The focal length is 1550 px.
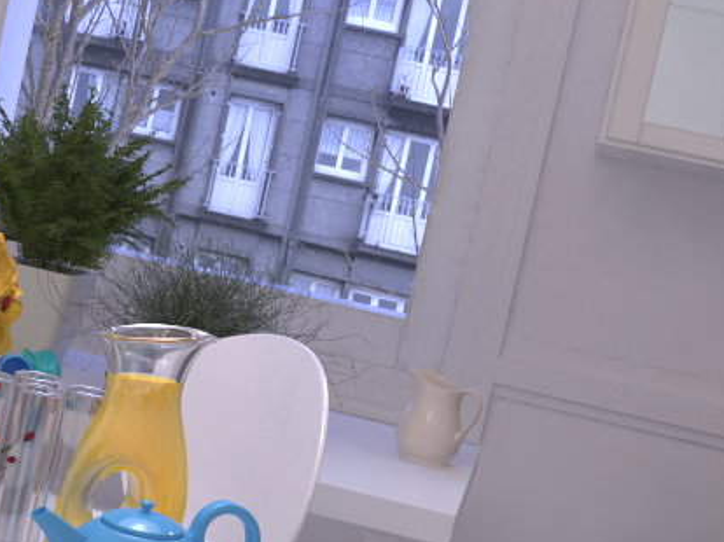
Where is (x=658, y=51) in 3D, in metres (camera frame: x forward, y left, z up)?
(2.84, -0.54, 0.40)

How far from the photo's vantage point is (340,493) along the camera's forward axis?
2306mm

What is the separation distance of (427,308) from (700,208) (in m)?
0.61

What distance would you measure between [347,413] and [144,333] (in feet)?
6.29

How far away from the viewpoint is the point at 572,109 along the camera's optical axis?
10.7 ft

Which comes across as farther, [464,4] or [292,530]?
[464,4]

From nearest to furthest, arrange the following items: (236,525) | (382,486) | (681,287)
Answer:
1. (236,525)
2. (382,486)
3. (681,287)

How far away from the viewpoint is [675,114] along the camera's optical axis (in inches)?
112

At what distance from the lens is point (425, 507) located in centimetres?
229

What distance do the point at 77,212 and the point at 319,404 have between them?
104 cm

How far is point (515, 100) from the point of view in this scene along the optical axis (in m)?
3.27

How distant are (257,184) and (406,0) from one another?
1.02 metres

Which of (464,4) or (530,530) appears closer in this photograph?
(530,530)

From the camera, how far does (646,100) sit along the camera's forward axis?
2.84 meters

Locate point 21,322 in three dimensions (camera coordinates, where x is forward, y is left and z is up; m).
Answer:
(2.81, 0.62, -0.09)

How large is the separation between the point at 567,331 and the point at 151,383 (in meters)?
1.98

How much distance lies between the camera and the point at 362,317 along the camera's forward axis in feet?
11.0

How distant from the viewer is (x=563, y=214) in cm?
326

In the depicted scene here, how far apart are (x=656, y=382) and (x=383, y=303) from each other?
348 centimetres

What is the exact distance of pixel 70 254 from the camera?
2.84 meters

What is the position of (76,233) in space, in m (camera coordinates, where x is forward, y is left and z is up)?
(2.83, 0.53, 0.07)

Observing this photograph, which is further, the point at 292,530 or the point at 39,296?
the point at 39,296

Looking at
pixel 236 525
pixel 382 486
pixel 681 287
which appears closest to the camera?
pixel 236 525
